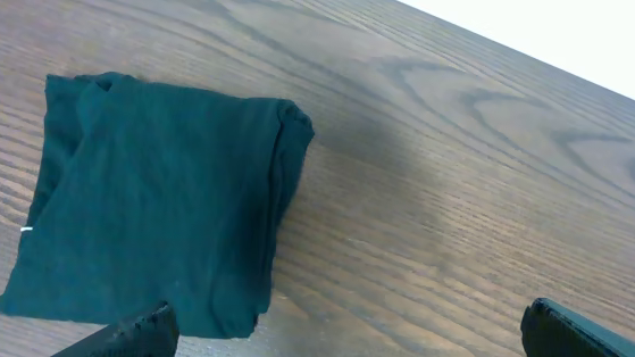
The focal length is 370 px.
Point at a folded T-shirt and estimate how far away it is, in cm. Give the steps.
Location: (156, 199)
Opposite edges: (36, 189), (278, 228)
Apparent size = √((278 − 36)² + (228 − 189)²) = 245 px
Real size ≈ 17.0 cm
Distance from the camera = focal length × real size ÷ apparent size = 370 × 17.0 ÷ 245 = 25.7 cm
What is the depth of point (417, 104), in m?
0.368
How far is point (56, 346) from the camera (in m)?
0.234
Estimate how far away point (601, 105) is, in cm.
42.8
